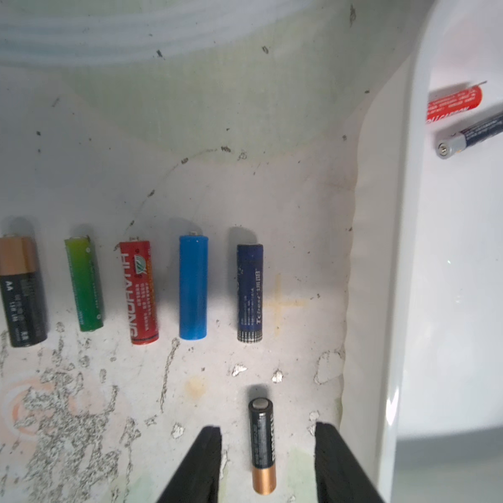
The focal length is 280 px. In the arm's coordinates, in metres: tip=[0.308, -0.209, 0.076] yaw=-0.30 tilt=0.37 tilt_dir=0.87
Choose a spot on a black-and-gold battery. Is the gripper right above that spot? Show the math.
Black-and-gold battery: at (260, 407)
Going straight down, the gripper lands at: (251, 346)
Offset right in the picture ≈ 0.004 m
Offset up in the picture ≈ -0.029 m
Picture right, in the arm's axes = (cos(yaw), sin(yaw)) = (cos(-0.30), sin(-0.30)) = (0.955, -0.296)
Picture up, in the arm's axes = (-sin(yaw), cos(yaw)) = (0.296, 0.955)
Move = offset right · picture right + offset up · picture up = 0.004 · (0.955, -0.296) + (-0.029) · (0.296, 0.955) = (-0.005, -0.029) m
Target = tip + move = (0.308, -0.209) + (-0.005, -0.029) = (0.303, -0.238) m
Length of the move = √((-0.005)² + (-0.029)²) = 0.029 m
Lined up (within 0.02 m)? 0.029 ≥ 0.02, so no
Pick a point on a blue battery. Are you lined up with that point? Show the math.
Blue battery: at (193, 245)
Going straight down, the gripper lands at: (251, 346)
Offset right in the picture ≈ -0.029 m
Offset up in the picture ≈ 0.053 m
Picture right, in the arm's axes = (cos(yaw), sin(yaw)) = (cos(-0.30), sin(-0.30)) = (0.955, -0.296)
Picture up, in the arm's axes = (-sin(yaw), cos(yaw)) = (0.296, 0.955)
Move = offset right · picture right + offset up · picture up = -0.029 · (0.955, -0.296) + 0.053 · (0.296, 0.955) = (-0.012, 0.059) m
Target = tip + move = (0.308, -0.209) + (-0.012, 0.059) = (0.296, -0.150) m
Length of the move = √((-0.012)² + 0.059²) = 0.060 m
Lined up (within 0.02 m)? 0.060 ≥ 0.02, so no
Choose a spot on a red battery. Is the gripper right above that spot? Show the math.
Red battery: at (135, 250)
Going straight down, the gripper lands at: (251, 346)
Offset right in the picture ≈ -0.056 m
Offset up in the picture ≈ 0.051 m
Picture right, in the arm's axes = (cos(yaw), sin(yaw)) = (cos(-0.30), sin(-0.30)) = (0.955, -0.296)
Picture up, in the arm's axes = (-sin(yaw), cos(yaw)) = (0.296, 0.955)
Move = offset right · picture right + offset up · picture up = -0.056 · (0.955, -0.296) + 0.051 · (0.296, 0.955) = (-0.038, 0.065) m
Target = tip + move = (0.308, -0.209) + (-0.038, 0.065) = (0.270, -0.144) m
Length of the move = √((-0.038)² + 0.065²) = 0.075 m
Lined up (within 0.02 m)? 0.075 ≥ 0.02, so no
